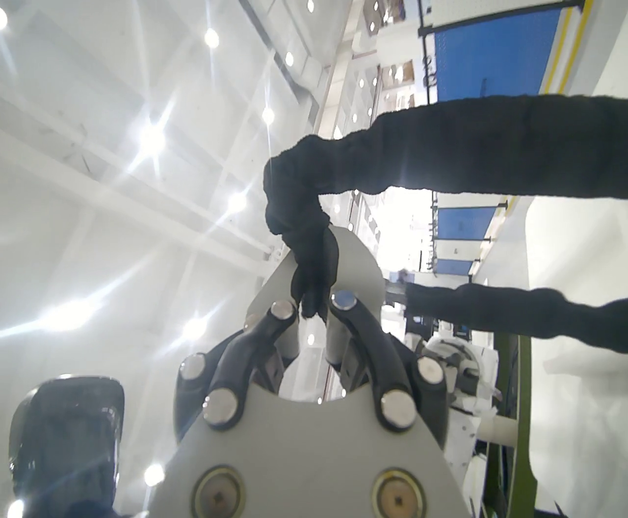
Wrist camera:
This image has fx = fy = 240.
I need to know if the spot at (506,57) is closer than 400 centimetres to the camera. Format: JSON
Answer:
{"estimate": true}
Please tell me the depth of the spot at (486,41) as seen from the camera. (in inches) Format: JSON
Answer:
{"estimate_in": 68.7}
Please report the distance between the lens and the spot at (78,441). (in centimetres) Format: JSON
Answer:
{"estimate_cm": 32.4}
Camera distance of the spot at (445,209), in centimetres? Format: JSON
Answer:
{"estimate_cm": 383.9}
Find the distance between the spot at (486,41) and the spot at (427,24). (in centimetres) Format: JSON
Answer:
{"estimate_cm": 50.7}
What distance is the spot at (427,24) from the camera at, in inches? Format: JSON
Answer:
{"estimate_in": 72.9}
